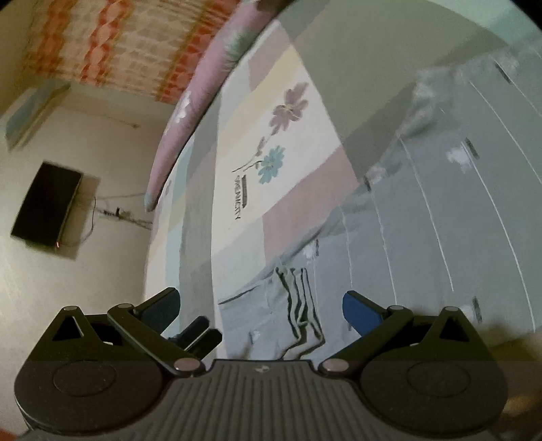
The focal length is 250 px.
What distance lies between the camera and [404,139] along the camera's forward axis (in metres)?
0.198

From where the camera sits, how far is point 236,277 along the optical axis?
1.378 ft

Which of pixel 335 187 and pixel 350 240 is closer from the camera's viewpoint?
pixel 350 240

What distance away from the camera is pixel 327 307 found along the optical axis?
0.242 m

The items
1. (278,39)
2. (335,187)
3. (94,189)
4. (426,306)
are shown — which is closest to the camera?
(426,306)

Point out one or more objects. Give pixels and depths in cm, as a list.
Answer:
- cloth (423,204): 17.9 cm

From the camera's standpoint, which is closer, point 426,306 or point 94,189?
point 426,306

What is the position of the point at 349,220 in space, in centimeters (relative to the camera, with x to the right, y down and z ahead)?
(8.5, -1.4, 24.3)

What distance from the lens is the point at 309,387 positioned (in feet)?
0.163

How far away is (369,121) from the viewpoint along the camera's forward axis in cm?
25.0

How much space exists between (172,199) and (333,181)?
2.844ft

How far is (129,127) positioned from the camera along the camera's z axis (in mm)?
2214

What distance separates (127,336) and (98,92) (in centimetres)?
304.3

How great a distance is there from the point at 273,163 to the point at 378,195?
22.7 centimetres

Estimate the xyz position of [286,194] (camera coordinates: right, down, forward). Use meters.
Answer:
(0.031, -0.057, 0.359)

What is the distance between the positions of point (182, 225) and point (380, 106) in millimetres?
673

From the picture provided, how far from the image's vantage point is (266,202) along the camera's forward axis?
1.315ft

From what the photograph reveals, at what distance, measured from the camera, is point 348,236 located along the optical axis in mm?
241
